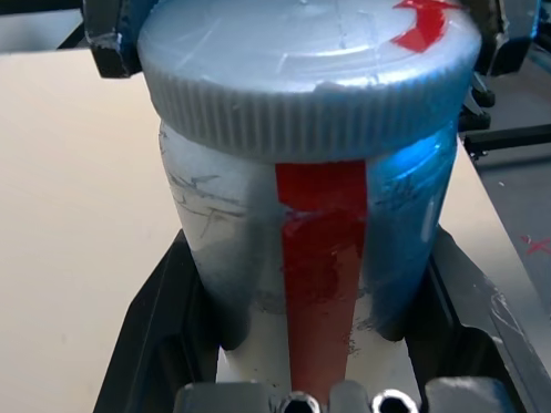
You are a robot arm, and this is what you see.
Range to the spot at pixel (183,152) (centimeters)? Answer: 7.7 centimeters
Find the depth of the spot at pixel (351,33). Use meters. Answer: 0.069 meters
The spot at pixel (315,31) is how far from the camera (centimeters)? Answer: 7.0 centimeters
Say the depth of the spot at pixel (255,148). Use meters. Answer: 0.067 meters
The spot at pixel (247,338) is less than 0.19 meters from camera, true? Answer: yes
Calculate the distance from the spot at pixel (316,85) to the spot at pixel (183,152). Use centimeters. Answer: 2.8 centimeters
